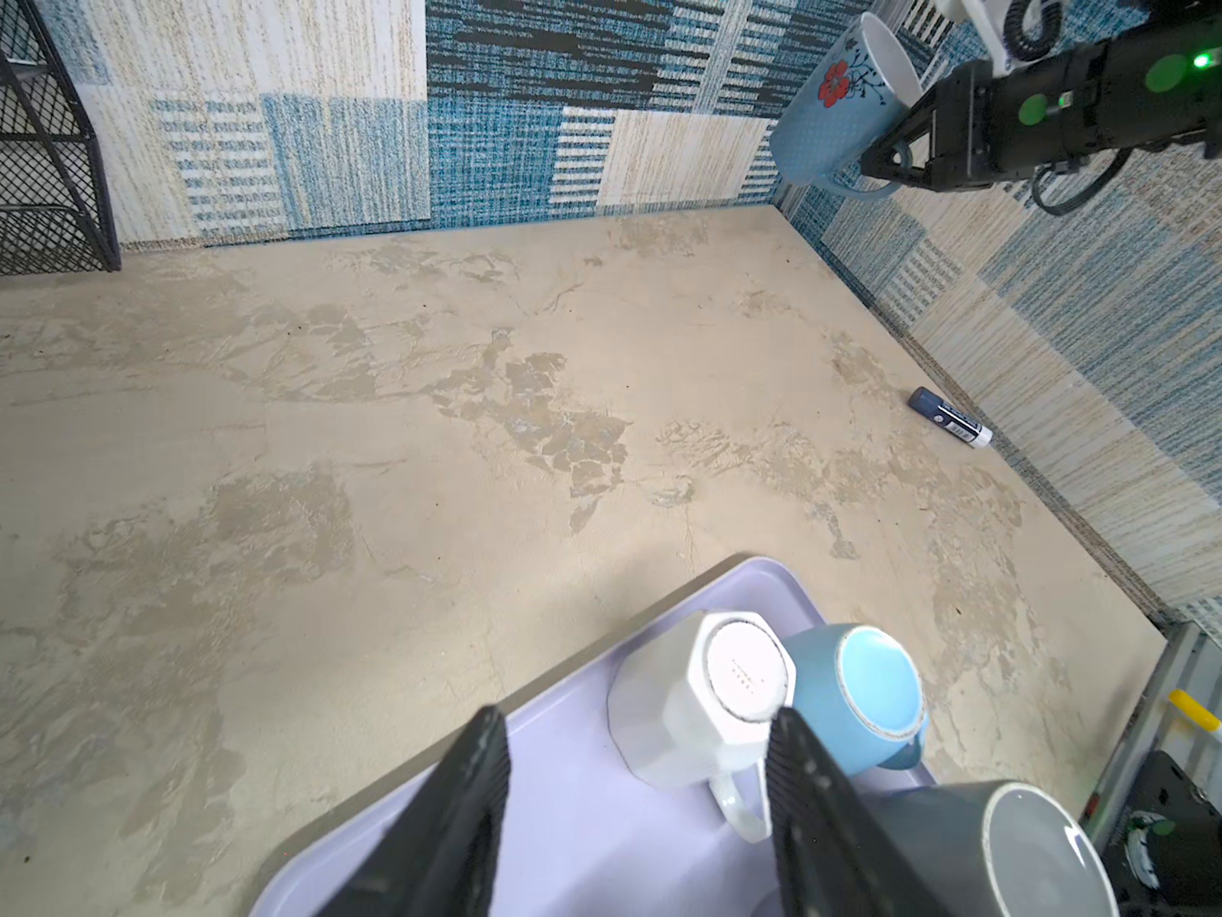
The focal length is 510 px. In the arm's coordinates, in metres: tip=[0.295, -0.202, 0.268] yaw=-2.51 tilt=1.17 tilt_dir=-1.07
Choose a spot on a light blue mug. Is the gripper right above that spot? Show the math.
Light blue mug: at (858, 682)
Where the gripper would land: (504, 841)
Offset right in the image ≈ 0.172 m
Offset up in the image ≈ 0.062 m
Image right, in the arm's axes = (cos(yaw), sin(yaw)) = (cos(-2.51), sin(-2.51)) = (-0.807, -0.590)
Image up, in the arm's axes = (-sin(yaw), cos(yaw)) = (0.590, -0.807)
Move = offset right · image right + offset up · image up = 0.172 · (-0.807, -0.590) + 0.062 · (0.590, -0.807) = (-0.102, -0.152) m
Target = tip + move = (0.295, -0.202) + (-0.102, -0.152) = (0.193, -0.354) m
Distance to move = √((-0.102)² + (-0.152)²) = 0.183 m
Lined up (within 0.02 m)? 0.183 ≥ 0.02, so no
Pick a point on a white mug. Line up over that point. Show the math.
White mug: at (699, 689)
Where the gripper would land: (504, 841)
Offset right in the image ≈ 0.074 m
Offset up in the image ≈ 0.050 m
Image right, in the arm's axes = (cos(yaw), sin(yaw)) = (cos(-2.51), sin(-2.51)) = (-0.807, -0.590)
Image up, in the arm's axes = (-sin(yaw), cos(yaw)) = (0.590, -0.807)
Move = offset right · image right + offset up · image up = 0.074 · (-0.807, -0.590) + 0.050 · (0.590, -0.807) = (-0.030, -0.084) m
Target = tip + move = (0.295, -0.202) + (-0.030, -0.084) = (0.265, -0.286) m
Distance to move = √((-0.030)² + (-0.084)²) = 0.089 m
Lined up to begin with (within 0.02 m)? 0.089 ≥ 0.02, so no
